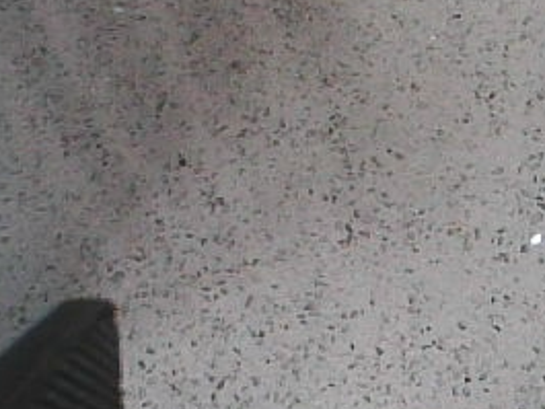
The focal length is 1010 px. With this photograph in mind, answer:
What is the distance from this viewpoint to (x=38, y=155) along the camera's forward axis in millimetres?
367

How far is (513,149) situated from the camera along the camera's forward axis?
0.33 m

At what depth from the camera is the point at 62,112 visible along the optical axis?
1.229 feet

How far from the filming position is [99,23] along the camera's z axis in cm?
39.1

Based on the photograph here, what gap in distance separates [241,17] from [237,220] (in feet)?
0.28

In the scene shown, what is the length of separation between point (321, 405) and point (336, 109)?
0.10 meters

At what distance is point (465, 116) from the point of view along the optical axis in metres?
0.34

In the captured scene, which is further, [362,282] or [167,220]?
[167,220]

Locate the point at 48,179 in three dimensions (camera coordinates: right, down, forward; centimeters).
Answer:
(-7.6, -0.9, 36.2)

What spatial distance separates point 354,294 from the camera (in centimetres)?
31.8

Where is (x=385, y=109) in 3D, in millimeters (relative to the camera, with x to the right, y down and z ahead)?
(39, -33, 348)

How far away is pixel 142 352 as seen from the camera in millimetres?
324

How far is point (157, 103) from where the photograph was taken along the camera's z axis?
36.8 cm

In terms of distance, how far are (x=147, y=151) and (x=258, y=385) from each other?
9.5 cm

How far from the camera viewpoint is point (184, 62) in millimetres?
374

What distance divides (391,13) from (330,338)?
0.411 ft

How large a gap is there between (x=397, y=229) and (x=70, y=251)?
0.11 m

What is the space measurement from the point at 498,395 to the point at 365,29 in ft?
0.47

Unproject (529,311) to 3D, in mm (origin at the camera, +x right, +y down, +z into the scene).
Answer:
(78, 33, 304)

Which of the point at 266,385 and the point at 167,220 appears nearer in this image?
the point at 266,385
